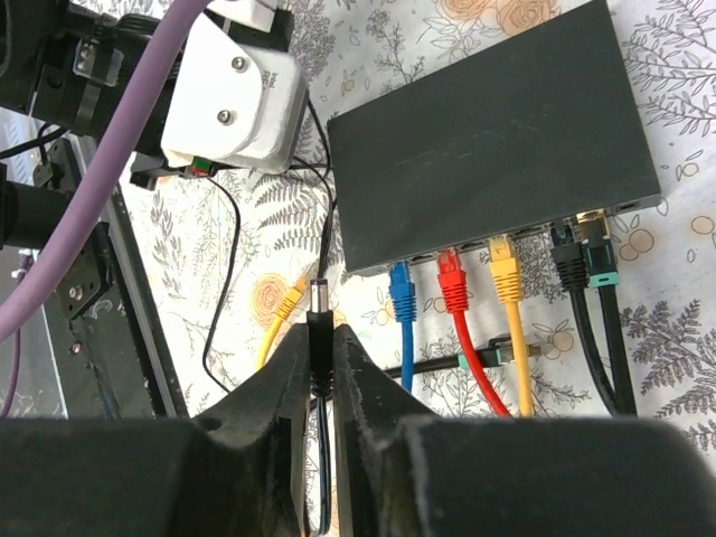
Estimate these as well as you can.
What is the true 3D distance from the surface at [40, 349] to the surface at [111, 284]?
Options: 26.8 centimeters | 13.6 centimeters
13.6 centimeters
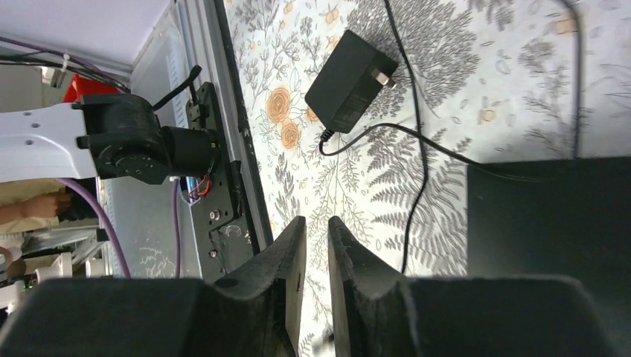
What is the true 3D distance from the surface at [545, 151] to the surface at [200, 198]?
Options: 39.8 centimeters | 64.6 centimeters
39.8 centimeters
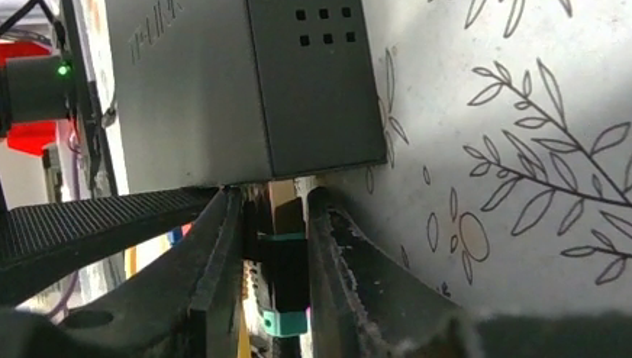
What is the true 3D distance from the surface at [323, 203] to the surface at [244, 132]?
Options: 2.1 centimeters | 1.1 centimeters
2.1 centimeters
